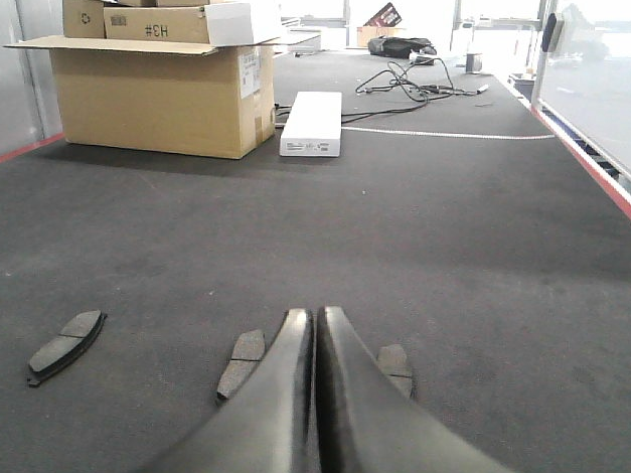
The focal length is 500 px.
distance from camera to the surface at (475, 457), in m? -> 0.069 m.
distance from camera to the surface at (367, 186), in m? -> 0.988 m.
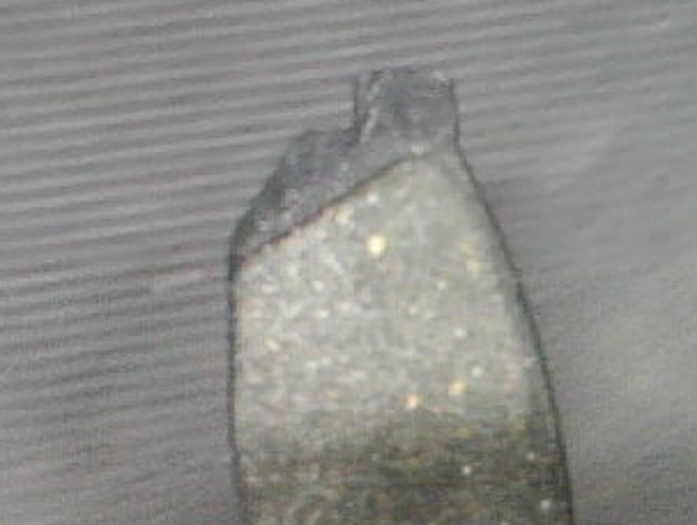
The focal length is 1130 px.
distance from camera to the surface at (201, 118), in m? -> 0.168 m.
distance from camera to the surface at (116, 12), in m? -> 0.169 m.
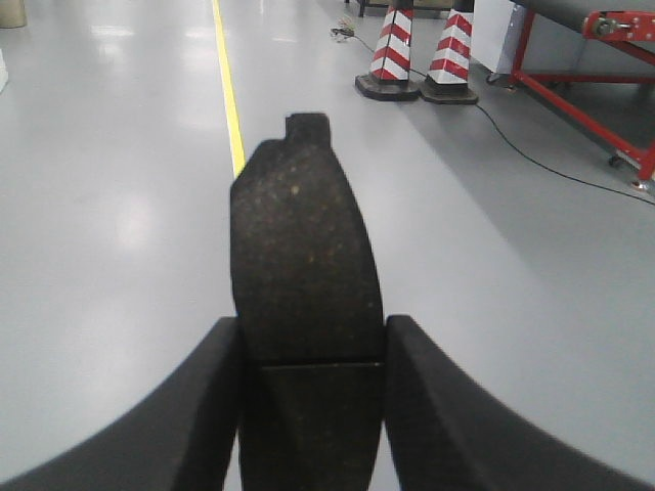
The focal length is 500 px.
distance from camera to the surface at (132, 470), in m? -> 0.070 m.
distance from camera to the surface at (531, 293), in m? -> 1.748 m.
